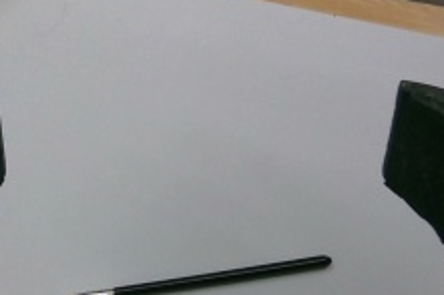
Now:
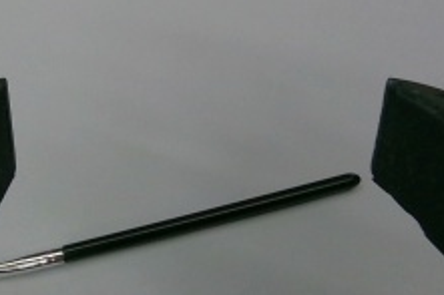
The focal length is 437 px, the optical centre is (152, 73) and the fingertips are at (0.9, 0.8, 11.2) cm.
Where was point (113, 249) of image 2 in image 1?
[149, 293]
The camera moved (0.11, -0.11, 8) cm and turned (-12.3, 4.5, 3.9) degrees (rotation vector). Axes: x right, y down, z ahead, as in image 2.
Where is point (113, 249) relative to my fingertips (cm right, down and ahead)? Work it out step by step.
Match in image 1: (149, 293)
Lens distortion: small
Without the rotation = (149, 293) rotated by (12.3, -4.5, -3.9) degrees = (127, 187)
Shift in y = 187 − 249 = -62 px
Pixels from centre = 187 − 73 = 114 px
Depth = (focal length × move down − pixels from centre × move ahead) ÷ shift = (437 × (-0.11) − 114 × 8) ÷ (-62) = (-48.07 − 912) ÷ (-62) = -960.07 ÷ (-62) = 15.5 cm
Right of the camera = (x − centre x) × depth ÷ focal length = (113 − 152) × 15.5 ÷ 437 = -1.4 cm
Down from the camera = (y − centre y) × depth ÷ focal length = (249 − 73) × 15.5 ÷ 437 = 6.2 cm
From the fingertips = (right, down, depth) − fingertips = (-1.4, 6.2, 15.5) − (0.9, 0.8, 11.2) = (-2.3, 5.4, 4.3) cm
Is that point where the fingertips would close? no
